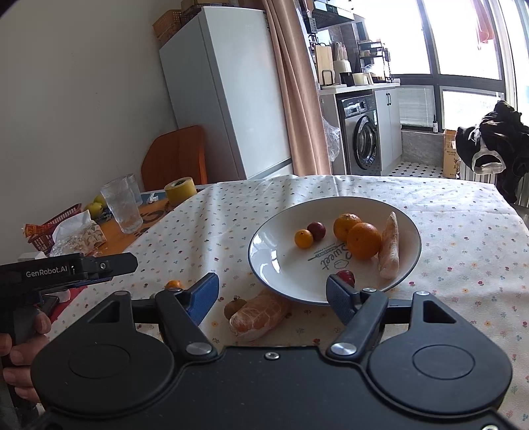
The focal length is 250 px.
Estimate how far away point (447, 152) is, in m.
1.850
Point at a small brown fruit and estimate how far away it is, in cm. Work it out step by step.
Location: (233, 306)
Edges: (224, 315), (242, 298)
Size in pixels = sqrt((242 - 224)**2 + (315 - 298)**2) = 25 px
Real size ~ 2.6 cm
Distance = focal length * real size / size in pixels = 250 * 2.6 / 25 = 26.0 cm
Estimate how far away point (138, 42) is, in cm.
101.1
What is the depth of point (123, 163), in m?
1.174
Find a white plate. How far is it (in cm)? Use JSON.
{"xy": [264, 261], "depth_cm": 29.3}
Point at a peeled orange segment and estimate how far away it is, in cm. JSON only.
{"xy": [260, 315], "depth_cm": 22.0}
